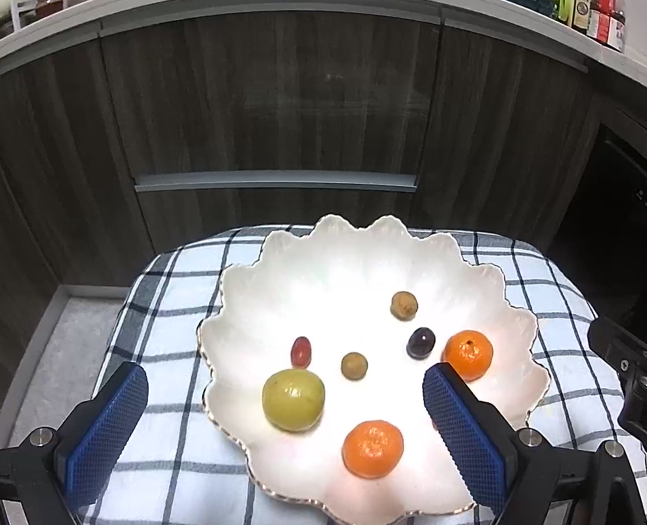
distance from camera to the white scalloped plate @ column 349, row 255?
It's 0.354 m away.
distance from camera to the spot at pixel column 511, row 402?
It's 0.239 m away.
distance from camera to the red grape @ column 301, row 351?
It's 0.289 m away.
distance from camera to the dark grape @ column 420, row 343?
It's 0.297 m away.
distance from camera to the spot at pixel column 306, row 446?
It's 0.238 m away.
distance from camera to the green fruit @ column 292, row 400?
It's 0.227 m away.
